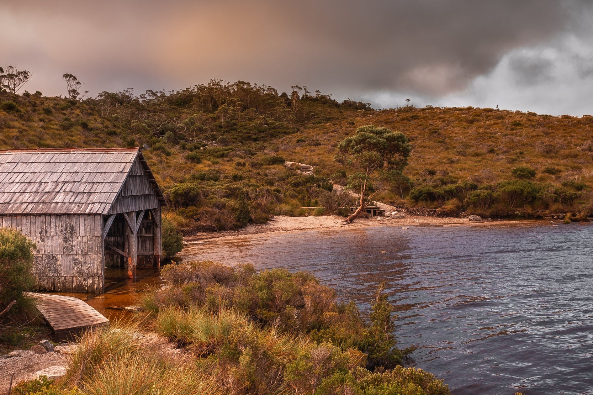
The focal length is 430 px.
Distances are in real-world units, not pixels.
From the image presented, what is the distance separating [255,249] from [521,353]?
46.4ft

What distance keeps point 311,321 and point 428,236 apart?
17783mm

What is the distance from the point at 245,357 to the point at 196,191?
2443cm

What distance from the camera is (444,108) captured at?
80.4m

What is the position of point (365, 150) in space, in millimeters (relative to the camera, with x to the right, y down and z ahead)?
(5474, -3761, 35169)

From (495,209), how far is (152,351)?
1203 inches

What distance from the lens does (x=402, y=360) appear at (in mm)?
8998

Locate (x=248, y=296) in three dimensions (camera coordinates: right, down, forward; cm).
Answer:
(-114, 232, 1020)

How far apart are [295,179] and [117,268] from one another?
2462 cm

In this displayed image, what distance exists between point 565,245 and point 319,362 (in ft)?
63.6

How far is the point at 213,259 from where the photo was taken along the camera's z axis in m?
19.4

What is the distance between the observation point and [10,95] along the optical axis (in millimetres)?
52624

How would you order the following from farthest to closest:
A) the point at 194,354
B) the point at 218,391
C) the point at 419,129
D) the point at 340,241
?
the point at 419,129, the point at 340,241, the point at 194,354, the point at 218,391

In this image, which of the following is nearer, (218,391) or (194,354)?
(218,391)

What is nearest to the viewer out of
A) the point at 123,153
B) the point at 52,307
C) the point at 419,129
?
the point at 52,307

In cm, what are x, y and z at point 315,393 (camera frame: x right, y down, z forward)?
(23, 249, 560)

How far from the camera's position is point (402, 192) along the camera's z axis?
39.4m

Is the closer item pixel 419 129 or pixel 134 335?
pixel 134 335

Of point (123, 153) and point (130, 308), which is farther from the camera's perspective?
point (123, 153)

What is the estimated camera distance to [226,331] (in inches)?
321

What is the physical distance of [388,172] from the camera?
3539 centimetres

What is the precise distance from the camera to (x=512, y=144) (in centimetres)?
5330

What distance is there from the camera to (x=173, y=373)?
5713 mm
